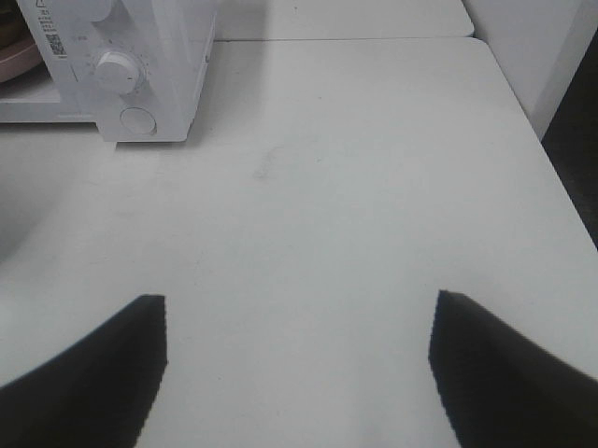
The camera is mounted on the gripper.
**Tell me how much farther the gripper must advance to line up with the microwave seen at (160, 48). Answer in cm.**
36.1 cm

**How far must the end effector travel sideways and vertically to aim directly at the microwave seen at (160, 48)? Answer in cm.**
Left by 12.1 cm; up by 5.4 cm

